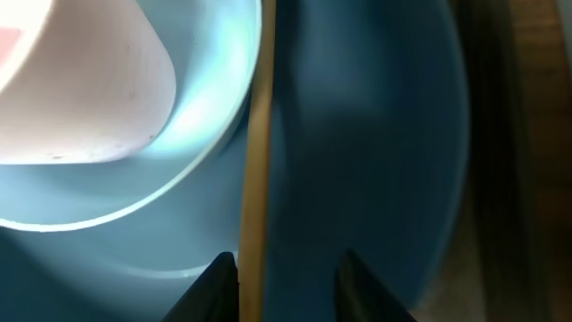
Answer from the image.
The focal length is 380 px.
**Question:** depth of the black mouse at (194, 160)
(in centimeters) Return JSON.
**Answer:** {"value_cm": null}

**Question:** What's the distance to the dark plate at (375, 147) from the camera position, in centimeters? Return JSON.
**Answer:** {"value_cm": 13.5}

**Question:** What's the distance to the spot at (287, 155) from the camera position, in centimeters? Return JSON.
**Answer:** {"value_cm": 14.8}

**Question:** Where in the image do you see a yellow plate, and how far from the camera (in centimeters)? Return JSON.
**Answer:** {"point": null, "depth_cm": null}

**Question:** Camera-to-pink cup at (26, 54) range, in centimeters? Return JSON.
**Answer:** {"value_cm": 6.6}

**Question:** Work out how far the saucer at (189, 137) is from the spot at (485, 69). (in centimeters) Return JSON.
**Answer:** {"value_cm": 12.2}

